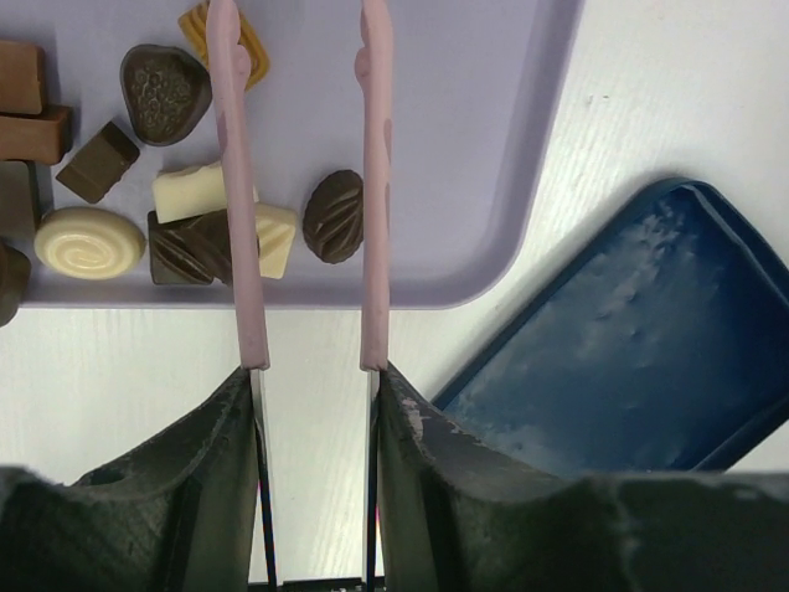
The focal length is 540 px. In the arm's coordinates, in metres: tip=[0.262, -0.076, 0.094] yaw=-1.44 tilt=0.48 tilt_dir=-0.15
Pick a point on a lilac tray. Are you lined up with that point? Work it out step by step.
Lilac tray: at (480, 49)
Going straight down, the gripper lands at: (288, 265)
Error right in the image ≈ 0.074 m
Error up in the image ≈ 0.082 m
Image right, in the arm's axes = (cos(yaw), sin(yaw)) = (cos(-1.44), sin(-1.44)) = (0.130, -0.991)
Image up, in the arm's axes = (-sin(yaw), cos(yaw)) = (0.991, 0.130)
Move = error right × image right + error up × image up = 0.074 × (0.130, -0.991) + 0.082 × (0.991, 0.130) = (0.091, -0.063) m
New position = tip + move = (0.262, -0.076) + (0.091, -0.063) = (0.353, -0.139) m
Distance to move = √(0.091² + (-0.063)²) = 0.111 m
Lined up (within 0.02 m)? 0.111 ≥ 0.02, so no
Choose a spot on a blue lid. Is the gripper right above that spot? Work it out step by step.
Blue lid: at (664, 354)
Going straight down, the gripper lands at: (288, 265)
Error right in the image ≈ 0.198 m
Error up in the image ≈ -0.065 m
Image right, in the arm's axes = (cos(yaw), sin(yaw)) = (cos(-1.44), sin(-1.44)) = (0.130, -0.991)
Image up, in the arm's axes = (-sin(yaw), cos(yaw)) = (0.991, 0.130)
Move = error right × image right + error up × image up = 0.198 × (0.130, -0.991) + (-0.065) × (0.991, 0.130) = (-0.039, -0.205) m
New position = tip + move = (0.262, -0.076) + (-0.039, -0.205) = (0.223, -0.281) m
Distance to move = √((-0.039)² + (-0.205)²) = 0.209 m
Lined up (within 0.02 m)? 0.209 ≥ 0.02, so no
